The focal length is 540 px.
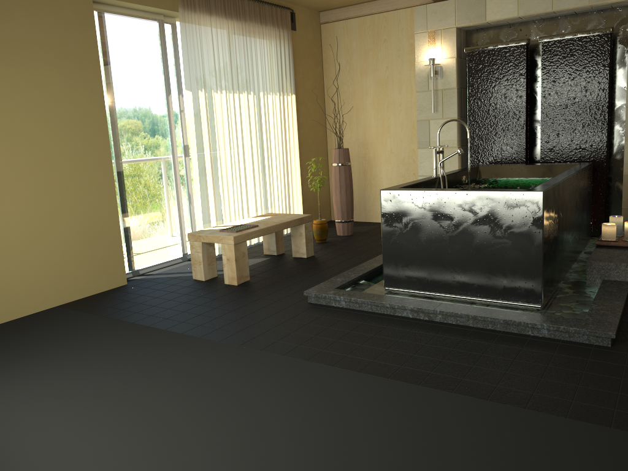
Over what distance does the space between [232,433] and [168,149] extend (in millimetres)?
3499

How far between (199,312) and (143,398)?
4.03 feet

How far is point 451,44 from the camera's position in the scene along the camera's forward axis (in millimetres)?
5683

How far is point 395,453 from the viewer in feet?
6.49

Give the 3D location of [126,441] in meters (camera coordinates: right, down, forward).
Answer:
(-0.75, 0.85, 2.17)

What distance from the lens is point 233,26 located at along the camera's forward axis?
5492 mm

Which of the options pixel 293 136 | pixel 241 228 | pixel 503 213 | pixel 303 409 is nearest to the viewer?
pixel 303 409

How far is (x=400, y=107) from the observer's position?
6462 millimetres

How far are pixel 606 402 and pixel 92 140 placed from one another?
12.6 feet

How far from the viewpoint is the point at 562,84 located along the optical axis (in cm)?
519

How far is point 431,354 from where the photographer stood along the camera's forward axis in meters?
2.82

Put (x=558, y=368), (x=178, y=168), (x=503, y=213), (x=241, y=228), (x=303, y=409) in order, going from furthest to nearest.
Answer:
(x=178, y=168), (x=241, y=228), (x=503, y=213), (x=558, y=368), (x=303, y=409)

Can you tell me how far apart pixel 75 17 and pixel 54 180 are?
1.25m

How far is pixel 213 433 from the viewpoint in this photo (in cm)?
218

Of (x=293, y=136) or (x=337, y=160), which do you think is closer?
(x=337, y=160)

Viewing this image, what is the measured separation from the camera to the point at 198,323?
3507 mm

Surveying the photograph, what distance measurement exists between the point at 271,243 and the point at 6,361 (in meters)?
2.69

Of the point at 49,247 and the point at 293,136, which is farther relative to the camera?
the point at 293,136

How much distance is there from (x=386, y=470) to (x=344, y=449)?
20 centimetres

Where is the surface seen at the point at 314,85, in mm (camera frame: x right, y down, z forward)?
(12, -1776, 6815)

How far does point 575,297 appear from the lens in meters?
3.52

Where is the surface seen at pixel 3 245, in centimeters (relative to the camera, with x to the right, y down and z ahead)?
(-213, 13, 374)

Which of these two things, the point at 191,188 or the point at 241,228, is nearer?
the point at 241,228
